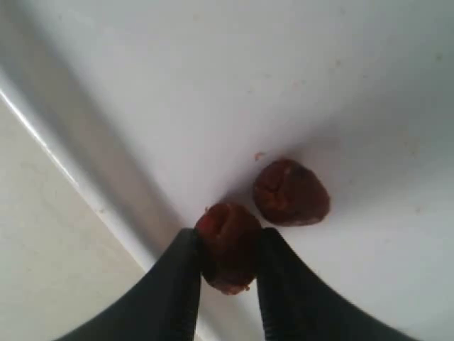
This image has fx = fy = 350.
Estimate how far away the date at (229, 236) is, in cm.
11.5
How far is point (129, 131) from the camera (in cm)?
11.8
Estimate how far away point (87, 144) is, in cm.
11.8
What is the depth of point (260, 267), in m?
0.108
